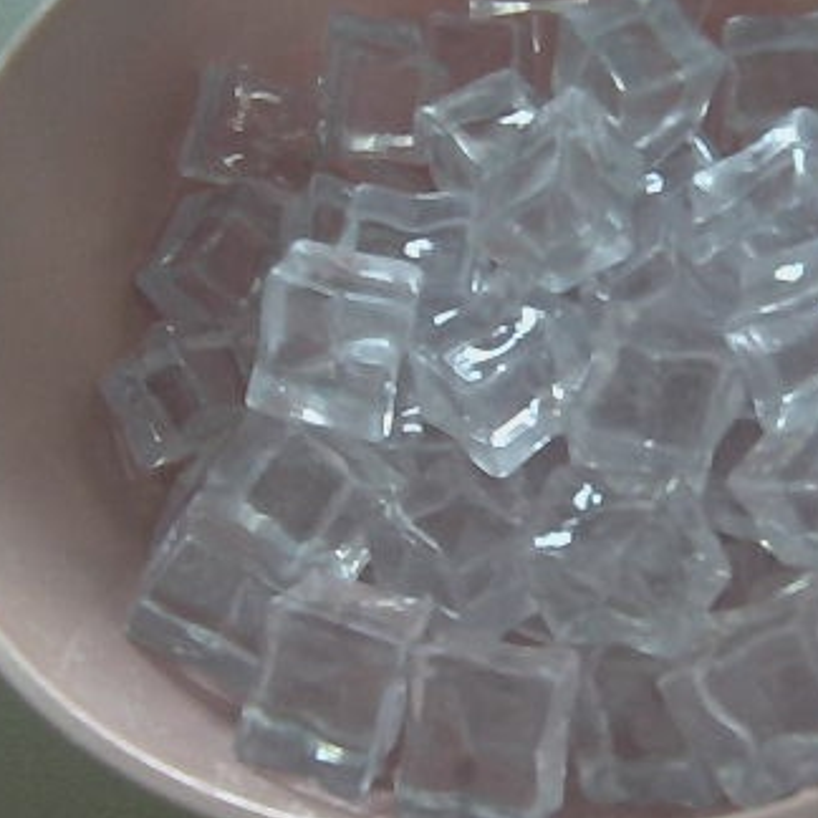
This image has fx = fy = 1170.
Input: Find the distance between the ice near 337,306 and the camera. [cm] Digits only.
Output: 20.0
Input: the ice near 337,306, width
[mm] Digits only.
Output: 25
